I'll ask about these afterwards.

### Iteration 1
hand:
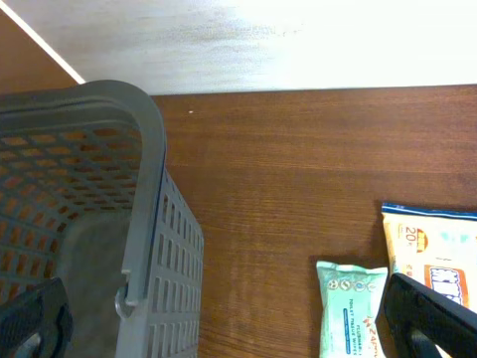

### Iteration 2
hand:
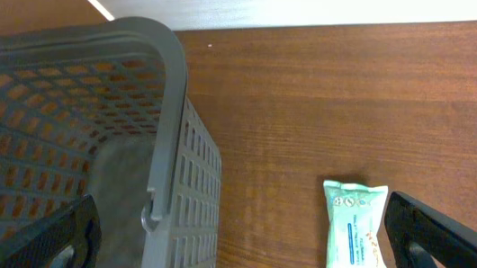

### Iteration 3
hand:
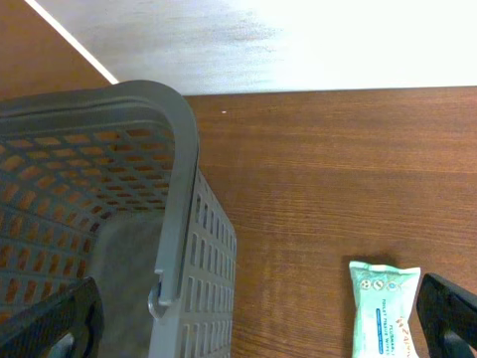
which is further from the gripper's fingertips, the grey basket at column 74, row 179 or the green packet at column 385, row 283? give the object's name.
grey basket
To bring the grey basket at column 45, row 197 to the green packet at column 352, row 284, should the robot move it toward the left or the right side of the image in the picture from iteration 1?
right
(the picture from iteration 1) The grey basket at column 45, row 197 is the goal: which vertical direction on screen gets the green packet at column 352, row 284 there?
up
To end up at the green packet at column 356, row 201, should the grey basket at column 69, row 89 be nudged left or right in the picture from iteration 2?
right
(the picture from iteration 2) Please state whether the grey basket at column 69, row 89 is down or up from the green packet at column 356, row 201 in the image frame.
up
